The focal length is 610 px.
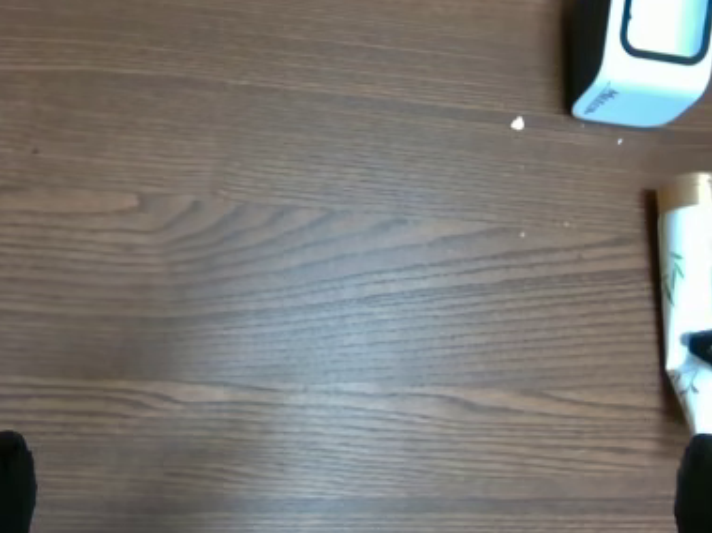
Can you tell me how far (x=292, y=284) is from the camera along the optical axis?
41.6 centimetres

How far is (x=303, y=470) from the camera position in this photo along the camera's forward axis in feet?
1.295

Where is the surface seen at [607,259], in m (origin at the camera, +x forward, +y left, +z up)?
(0.471, -0.193, 0.005)

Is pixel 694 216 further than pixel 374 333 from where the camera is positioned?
Yes

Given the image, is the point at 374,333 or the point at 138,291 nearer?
the point at 138,291

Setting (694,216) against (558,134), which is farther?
(558,134)

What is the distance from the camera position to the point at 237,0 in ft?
1.468

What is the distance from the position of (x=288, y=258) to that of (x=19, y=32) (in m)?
0.241

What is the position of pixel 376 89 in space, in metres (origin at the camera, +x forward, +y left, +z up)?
(0.457, -0.016, 0.134)

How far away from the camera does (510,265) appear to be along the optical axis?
0.453m

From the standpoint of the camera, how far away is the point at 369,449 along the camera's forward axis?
1.332 ft

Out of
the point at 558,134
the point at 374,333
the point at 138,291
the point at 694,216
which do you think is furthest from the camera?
the point at 558,134

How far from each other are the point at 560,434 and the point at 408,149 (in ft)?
0.764

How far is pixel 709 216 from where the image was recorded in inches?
17.64

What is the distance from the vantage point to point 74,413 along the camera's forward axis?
373 millimetres

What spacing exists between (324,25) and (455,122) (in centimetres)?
12.5

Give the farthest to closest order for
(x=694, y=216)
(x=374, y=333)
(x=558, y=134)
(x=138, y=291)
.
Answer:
(x=558, y=134)
(x=694, y=216)
(x=374, y=333)
(x=138, y=291)

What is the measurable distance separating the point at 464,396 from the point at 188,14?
33.8 centimetres

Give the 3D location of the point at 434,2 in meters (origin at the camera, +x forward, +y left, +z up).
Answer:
(0.483, -0.063, 0.211)

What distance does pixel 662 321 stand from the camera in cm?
47.0

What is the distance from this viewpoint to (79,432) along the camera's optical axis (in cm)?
37.1

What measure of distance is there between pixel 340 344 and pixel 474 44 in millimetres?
262

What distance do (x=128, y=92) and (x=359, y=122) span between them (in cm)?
16.4
